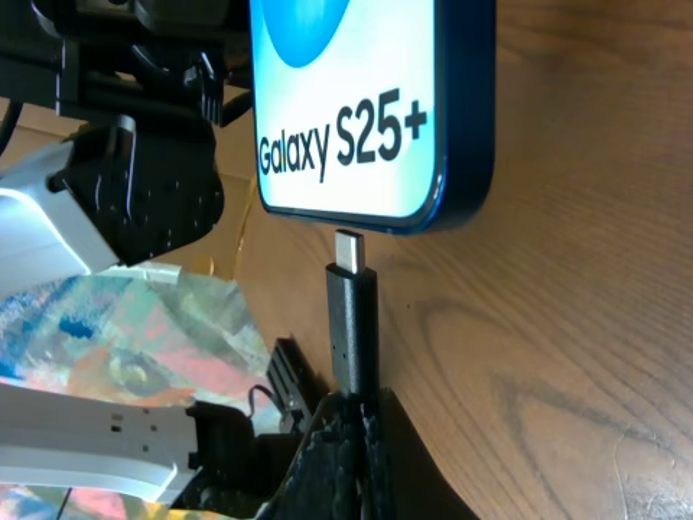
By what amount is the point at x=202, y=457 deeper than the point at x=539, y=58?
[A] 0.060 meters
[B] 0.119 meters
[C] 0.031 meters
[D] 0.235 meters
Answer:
A
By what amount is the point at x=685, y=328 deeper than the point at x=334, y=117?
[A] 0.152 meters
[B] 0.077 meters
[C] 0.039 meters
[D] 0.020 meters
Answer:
A
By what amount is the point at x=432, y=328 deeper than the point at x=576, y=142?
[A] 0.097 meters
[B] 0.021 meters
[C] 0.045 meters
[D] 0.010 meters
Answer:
A
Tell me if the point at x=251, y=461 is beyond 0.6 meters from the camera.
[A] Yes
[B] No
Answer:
B
